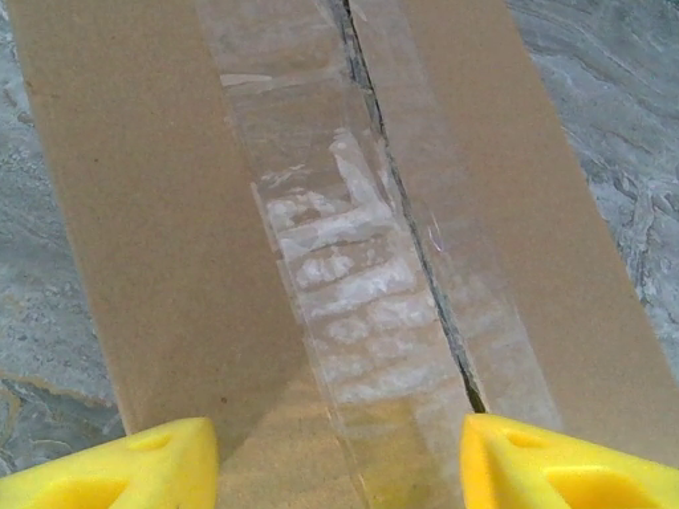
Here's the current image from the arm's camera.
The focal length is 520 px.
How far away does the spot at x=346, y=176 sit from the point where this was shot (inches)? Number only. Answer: 4
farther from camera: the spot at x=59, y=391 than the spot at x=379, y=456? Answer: yes
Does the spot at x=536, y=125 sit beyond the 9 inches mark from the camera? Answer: no
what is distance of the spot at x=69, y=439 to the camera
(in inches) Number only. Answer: 9
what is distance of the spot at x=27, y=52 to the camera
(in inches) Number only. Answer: 4
